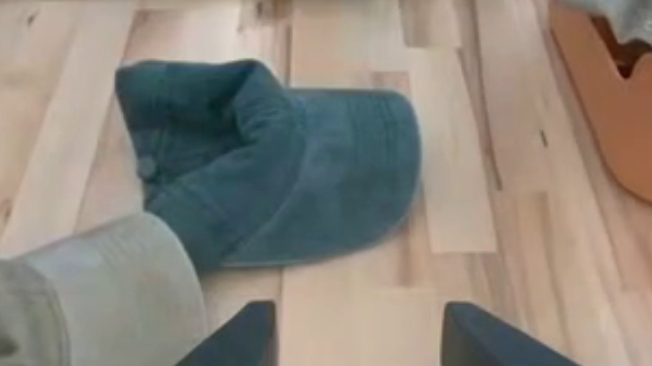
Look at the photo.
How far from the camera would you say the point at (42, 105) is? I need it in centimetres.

about 53.4 cm

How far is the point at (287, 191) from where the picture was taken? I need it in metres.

about 0.422 m

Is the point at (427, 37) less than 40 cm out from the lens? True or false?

false

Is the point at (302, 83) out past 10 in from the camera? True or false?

true

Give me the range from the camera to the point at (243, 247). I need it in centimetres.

about 41.6 cm

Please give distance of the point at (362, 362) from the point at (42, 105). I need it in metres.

about 0.319 m

